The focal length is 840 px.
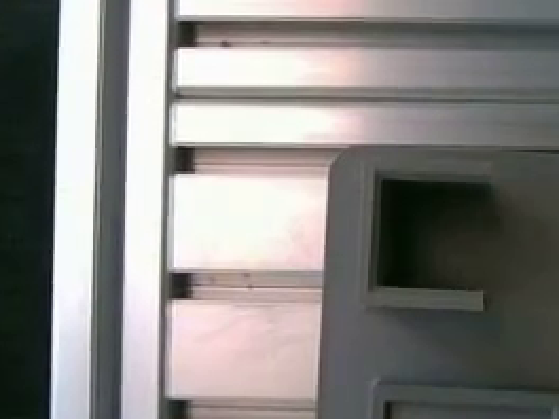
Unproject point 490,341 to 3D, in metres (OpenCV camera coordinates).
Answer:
(0.063, 0.040, 0.246)

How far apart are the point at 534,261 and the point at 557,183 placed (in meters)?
0.03

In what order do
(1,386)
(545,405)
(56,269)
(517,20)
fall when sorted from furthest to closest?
1. (1,386)
2. (56,269)
3. (517,20)
4. (545,405)

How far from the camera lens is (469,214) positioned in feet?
0.82

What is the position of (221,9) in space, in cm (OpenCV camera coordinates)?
(-1.7, -6.3, 27.8)

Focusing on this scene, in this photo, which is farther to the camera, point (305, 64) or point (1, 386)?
point (1, 386)

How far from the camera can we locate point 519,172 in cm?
24.9

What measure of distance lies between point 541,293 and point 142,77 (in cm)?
14.3

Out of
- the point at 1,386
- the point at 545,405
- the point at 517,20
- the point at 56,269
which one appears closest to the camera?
the point at 545,405

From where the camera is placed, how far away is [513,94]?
0.26m

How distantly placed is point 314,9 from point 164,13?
0.158 feet

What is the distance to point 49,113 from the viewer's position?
47.96 inches

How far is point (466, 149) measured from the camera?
259 millimetres

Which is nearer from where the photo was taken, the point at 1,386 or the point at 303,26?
the point at 303,26

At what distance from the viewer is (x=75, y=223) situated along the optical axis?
0.922 feet

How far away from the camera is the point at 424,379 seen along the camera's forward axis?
249mm

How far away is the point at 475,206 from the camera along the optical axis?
0.821 ft

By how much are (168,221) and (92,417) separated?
0.218ft

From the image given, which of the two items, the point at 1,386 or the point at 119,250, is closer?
the point at 119,250

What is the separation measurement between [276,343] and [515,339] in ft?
0.24

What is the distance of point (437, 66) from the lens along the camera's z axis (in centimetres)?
26.3

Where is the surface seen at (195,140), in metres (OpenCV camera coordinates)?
(-0.025, -0.022, 0.277)
